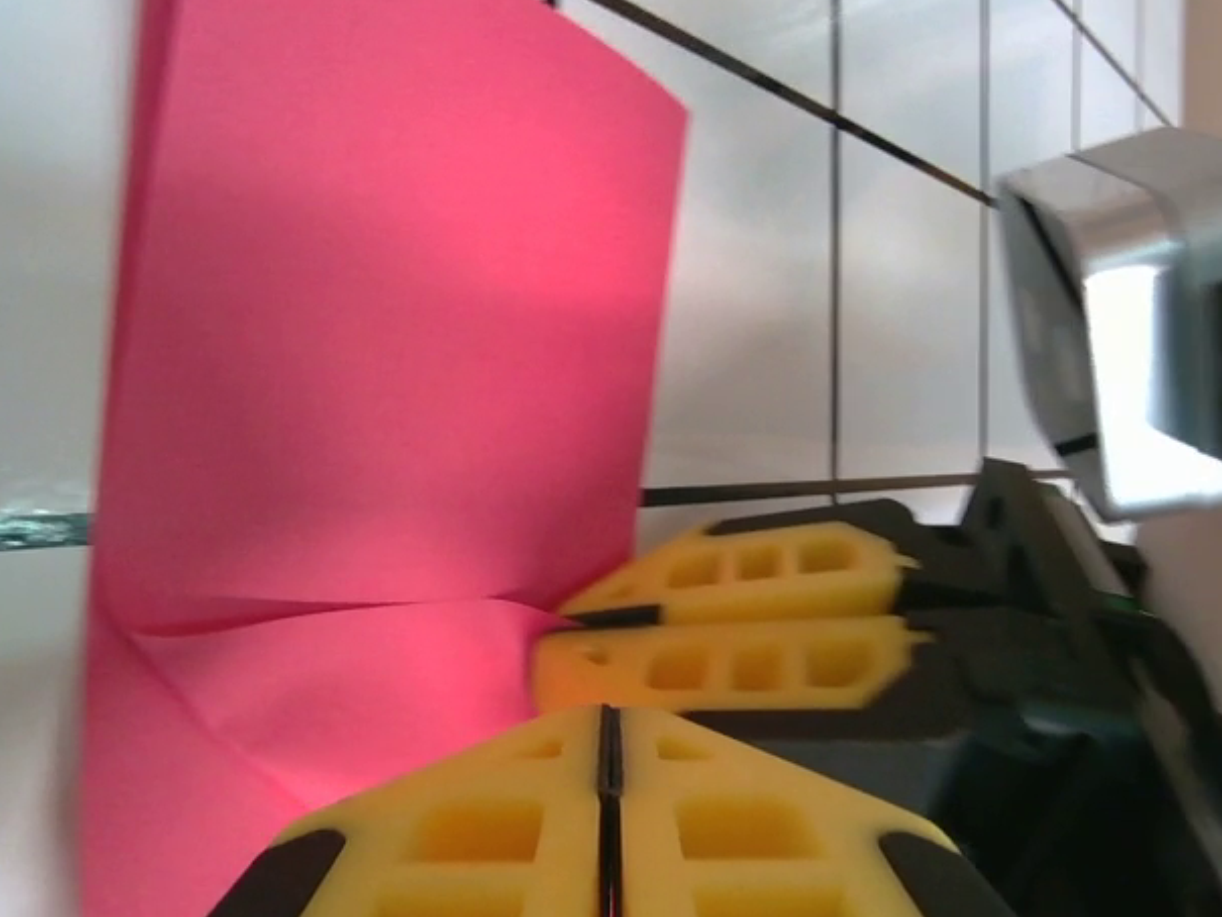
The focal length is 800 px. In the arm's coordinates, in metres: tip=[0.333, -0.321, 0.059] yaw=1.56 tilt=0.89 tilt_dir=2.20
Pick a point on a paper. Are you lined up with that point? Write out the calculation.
Paper: at (384, 350)
Going straight down, the gripper lands at: (395, 669)
Offset right in the picture ≈ -0.003 m
Offset up in the picture ≈ 0.051 m
Picture right, in the arm's axes = (cos(yaw), sin(yaw)) = (cos(1.56), sin(1.56)) = (0.011, 1.000)
Picture up, in the arm's axes = (-sin(yaw), cos(yaw)) = (-1.000, 0.011)
Move = offset right × picture right + offset up × picture up = -0.003 × (0.011, 1.000) + 0.051 × (-1.000, 0.011) = (-0.051, -0.002) m
Goal = tip + move = (0.333, -0.321) + (-0.051, -0.002) = (0.282, -0.323) m
Distance to move = √((-0.051)² + (-0.002)²) = 0.051 m
Lined up (within 0.02 m)? 0.051 ≥ 0.02, so no
